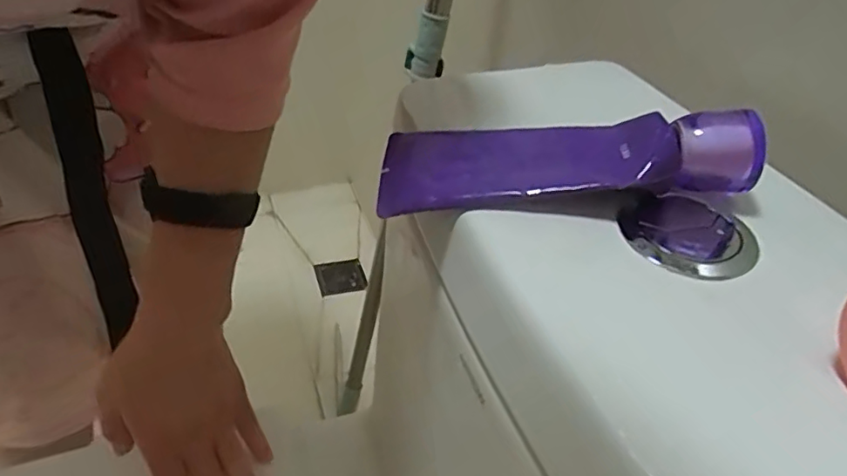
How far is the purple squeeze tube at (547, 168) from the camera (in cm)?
27.4
